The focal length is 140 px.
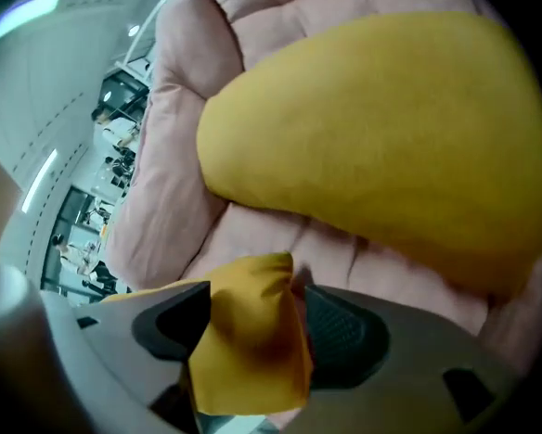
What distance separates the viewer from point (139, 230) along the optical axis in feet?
0.526

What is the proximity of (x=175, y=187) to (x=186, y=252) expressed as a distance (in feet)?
0.356

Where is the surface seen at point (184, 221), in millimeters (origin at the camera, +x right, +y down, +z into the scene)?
(-134, 7, 195)

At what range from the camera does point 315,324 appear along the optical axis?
73 millimetres

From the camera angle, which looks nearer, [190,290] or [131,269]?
[190,290]

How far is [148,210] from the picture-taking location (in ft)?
0.536

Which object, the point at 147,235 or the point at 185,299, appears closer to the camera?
the point at 185,299

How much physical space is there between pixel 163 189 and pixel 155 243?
84mm

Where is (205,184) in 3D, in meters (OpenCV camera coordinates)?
(-0.104, -0.053, 0.208)

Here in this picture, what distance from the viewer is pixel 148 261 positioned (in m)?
0.170

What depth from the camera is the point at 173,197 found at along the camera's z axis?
17.7cm

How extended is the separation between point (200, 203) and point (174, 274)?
0.444 feet

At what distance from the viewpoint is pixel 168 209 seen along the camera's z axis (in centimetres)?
17.6

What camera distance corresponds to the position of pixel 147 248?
6.57 inches

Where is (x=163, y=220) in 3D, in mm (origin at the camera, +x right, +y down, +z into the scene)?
(-158, 5, 175)

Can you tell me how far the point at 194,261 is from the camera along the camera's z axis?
21.5cm

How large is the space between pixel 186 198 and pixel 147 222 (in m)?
0.070

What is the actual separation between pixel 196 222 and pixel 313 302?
0.666 ft

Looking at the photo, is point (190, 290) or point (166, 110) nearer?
point (190, 290)

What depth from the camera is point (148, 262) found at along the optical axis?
17.1cm

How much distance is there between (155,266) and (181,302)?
193mm
